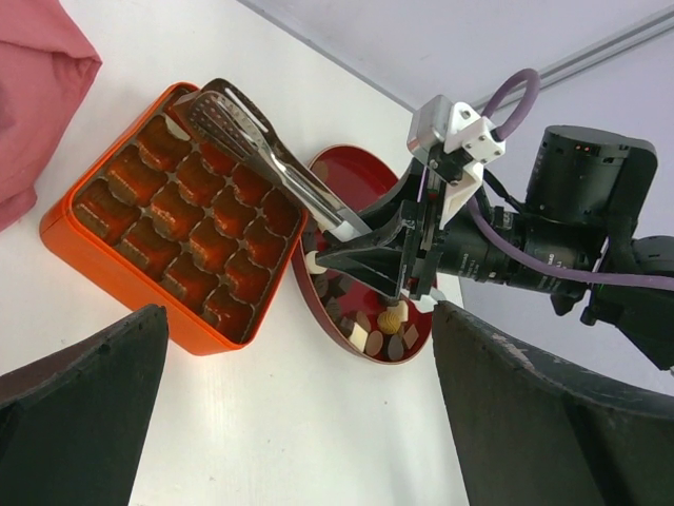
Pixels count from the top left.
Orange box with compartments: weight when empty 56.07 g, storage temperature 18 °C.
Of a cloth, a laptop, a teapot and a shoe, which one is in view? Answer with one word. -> Cloth
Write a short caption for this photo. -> Robot arm holding metal tongs
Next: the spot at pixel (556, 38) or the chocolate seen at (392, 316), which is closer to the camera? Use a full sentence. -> Measured from the camera, the closer of the spot at pixel (556, 38) and the chocolate seen at (392, 316) is the chocolate seen at (392, 316).
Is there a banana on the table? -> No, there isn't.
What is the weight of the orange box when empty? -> 56.07 g
